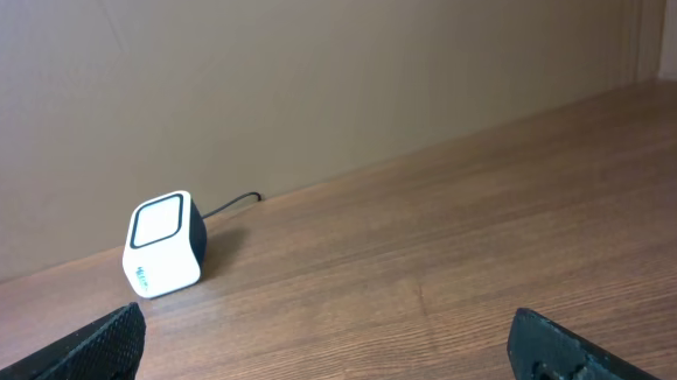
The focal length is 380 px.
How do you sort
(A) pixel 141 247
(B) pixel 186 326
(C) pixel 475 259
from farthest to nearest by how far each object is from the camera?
(A) pixel 141 247
(B) pixel 186 326
(C) pixel 475 259

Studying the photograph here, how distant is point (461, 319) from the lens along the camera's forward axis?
0.31 meters

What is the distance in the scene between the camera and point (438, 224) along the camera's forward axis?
432 mm

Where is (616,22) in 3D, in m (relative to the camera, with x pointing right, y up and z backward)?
(0.407, 0.245, -0.559)

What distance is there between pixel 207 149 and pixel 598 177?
52.7cm

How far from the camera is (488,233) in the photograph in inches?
15.46

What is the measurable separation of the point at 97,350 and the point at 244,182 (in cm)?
56.4

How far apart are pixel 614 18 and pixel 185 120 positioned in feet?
2.15

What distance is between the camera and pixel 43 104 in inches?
21.39

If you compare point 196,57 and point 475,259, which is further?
point 196,57

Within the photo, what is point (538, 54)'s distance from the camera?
1.871 ft

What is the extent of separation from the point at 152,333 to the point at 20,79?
42.3 cm

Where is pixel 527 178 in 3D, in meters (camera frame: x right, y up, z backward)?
(0.226, 0.013, -0.460)

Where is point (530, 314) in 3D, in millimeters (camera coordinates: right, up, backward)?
(44, -29, -89)

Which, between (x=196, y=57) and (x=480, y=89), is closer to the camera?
(x=196, y=57)

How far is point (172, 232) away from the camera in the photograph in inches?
18.53

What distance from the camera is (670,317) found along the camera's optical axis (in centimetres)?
26.2

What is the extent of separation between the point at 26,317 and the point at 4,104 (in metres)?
0.32

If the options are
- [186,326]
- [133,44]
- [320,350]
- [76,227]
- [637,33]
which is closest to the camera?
[320,350]

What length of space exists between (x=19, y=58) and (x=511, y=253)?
67.8 cm

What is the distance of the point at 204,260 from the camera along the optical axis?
0.52m

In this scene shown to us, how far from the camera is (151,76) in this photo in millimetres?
540

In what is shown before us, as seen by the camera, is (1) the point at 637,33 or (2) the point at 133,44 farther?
(1) the point at 637,33
